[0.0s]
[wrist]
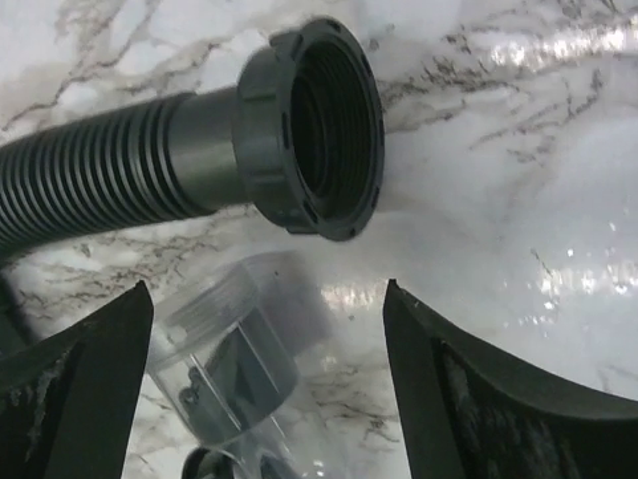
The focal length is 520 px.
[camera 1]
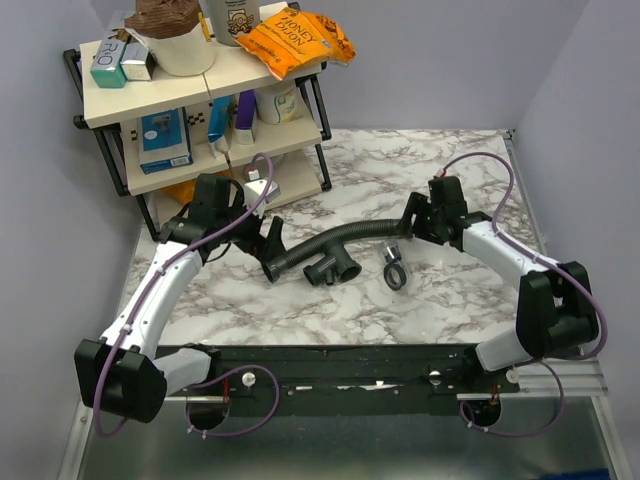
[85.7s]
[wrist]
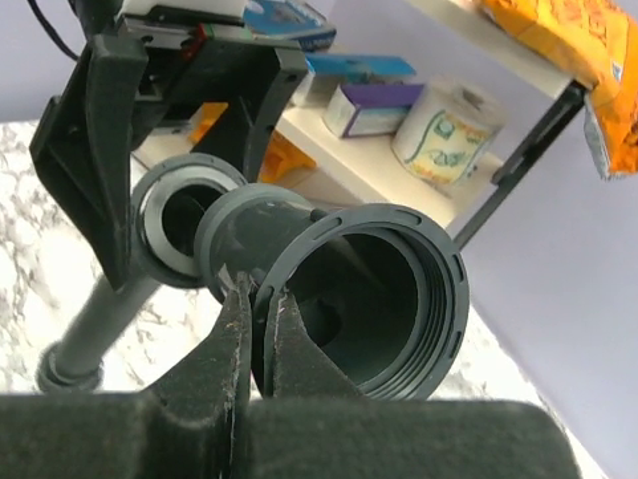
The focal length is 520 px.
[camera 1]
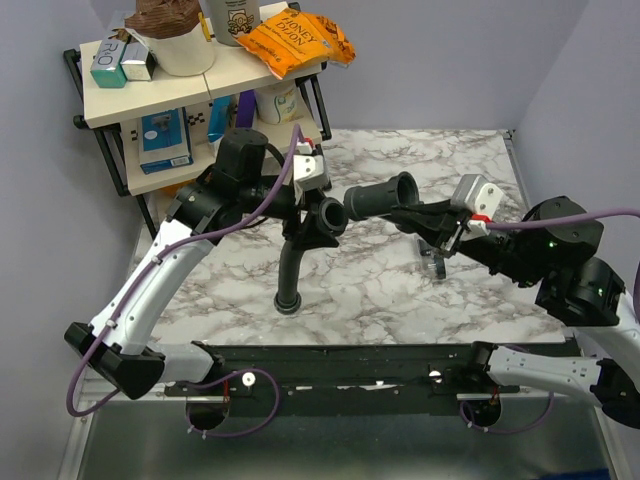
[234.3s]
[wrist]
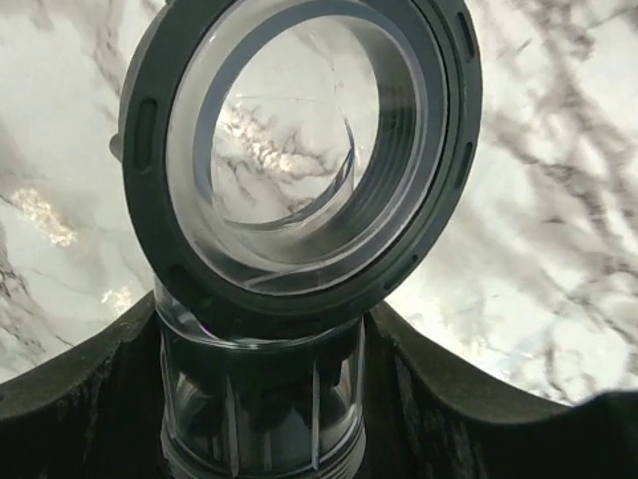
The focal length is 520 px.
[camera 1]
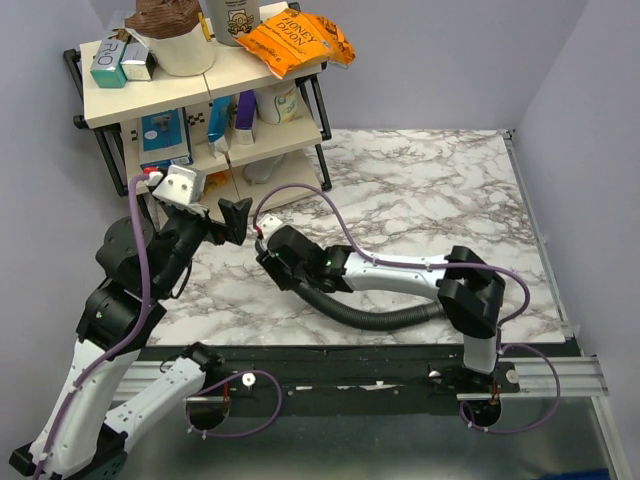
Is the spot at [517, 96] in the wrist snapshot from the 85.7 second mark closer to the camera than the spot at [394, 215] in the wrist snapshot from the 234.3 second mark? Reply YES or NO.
NO

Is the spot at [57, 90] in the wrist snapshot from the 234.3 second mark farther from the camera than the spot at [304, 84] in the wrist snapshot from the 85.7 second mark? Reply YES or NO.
NO

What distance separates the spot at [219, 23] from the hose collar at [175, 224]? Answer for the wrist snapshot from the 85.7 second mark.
101 mm

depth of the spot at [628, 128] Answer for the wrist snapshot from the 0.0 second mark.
174 mm

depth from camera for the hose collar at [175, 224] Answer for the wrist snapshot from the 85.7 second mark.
265 mm

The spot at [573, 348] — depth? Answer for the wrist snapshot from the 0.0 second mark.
197 mm

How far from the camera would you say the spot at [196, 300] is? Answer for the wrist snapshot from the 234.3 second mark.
99 mm

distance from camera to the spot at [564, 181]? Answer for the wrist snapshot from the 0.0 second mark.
183 mm

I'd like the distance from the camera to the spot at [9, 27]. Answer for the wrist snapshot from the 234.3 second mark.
231 mm

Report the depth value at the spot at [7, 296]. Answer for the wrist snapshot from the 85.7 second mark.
582 mm

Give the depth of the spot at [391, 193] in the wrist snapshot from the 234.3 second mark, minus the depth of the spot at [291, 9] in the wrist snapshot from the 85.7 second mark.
-624 mm

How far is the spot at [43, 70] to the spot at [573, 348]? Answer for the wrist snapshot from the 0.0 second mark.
252 mm

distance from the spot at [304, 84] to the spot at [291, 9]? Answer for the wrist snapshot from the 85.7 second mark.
195 mm

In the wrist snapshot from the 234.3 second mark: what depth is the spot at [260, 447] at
120 mm

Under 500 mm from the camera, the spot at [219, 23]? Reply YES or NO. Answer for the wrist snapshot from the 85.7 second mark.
YES

